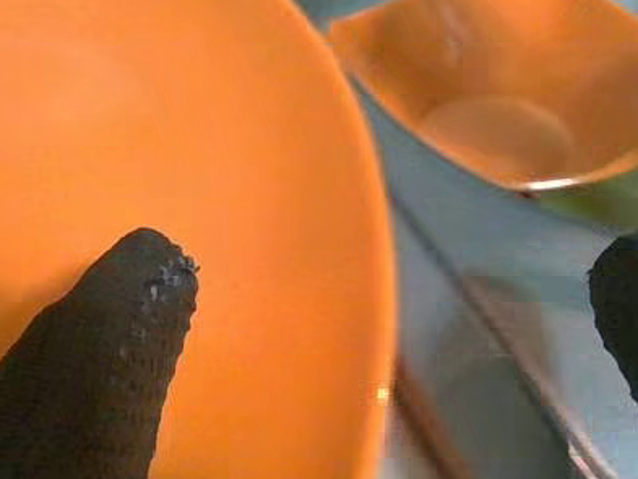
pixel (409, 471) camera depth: 102 mm
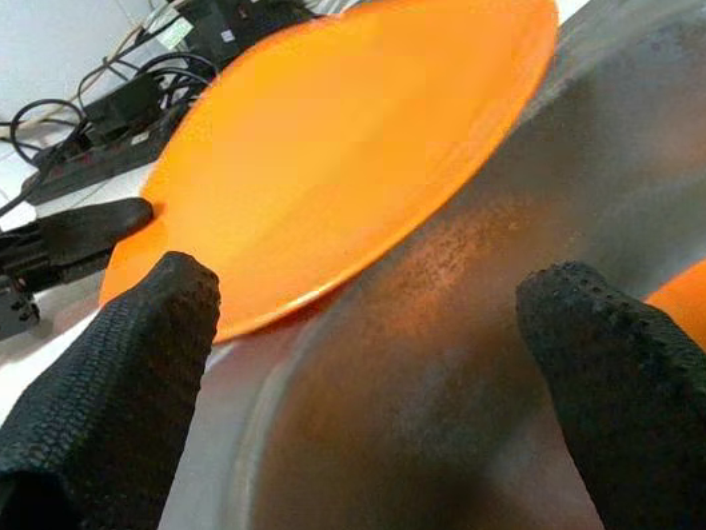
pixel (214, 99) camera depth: 307 mm
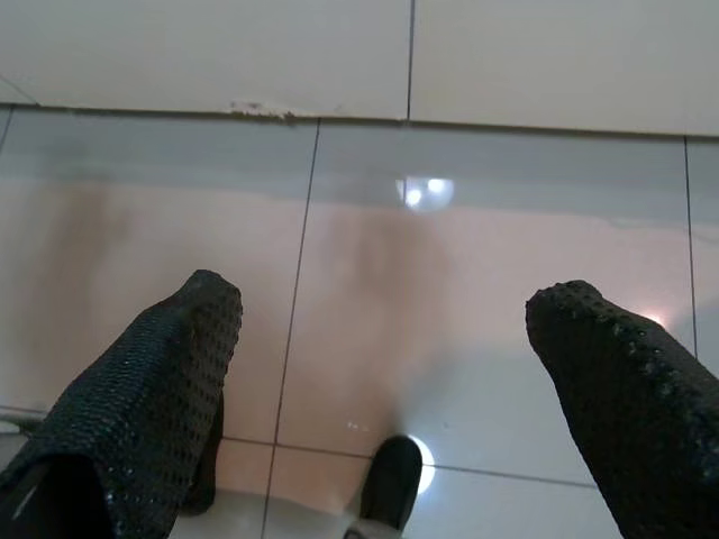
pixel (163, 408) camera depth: 64 mm
